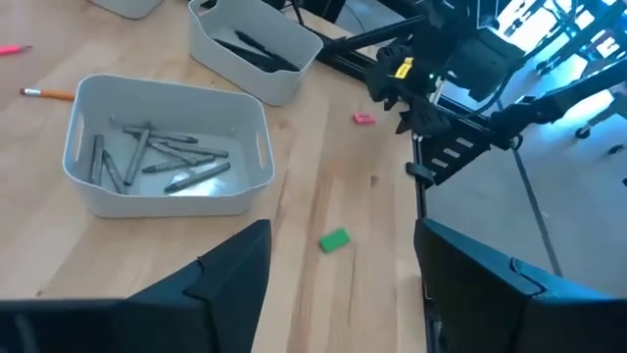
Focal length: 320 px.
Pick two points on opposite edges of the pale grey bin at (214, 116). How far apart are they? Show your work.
True size ≈ 15.5 cm
Edges: (161, 215), (179, 84)
Size in the image = sqrt((179 - 161)^2 + (215 - 84)^2) = 132 px
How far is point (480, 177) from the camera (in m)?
2.282
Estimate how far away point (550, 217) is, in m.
2.354
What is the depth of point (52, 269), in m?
0.293
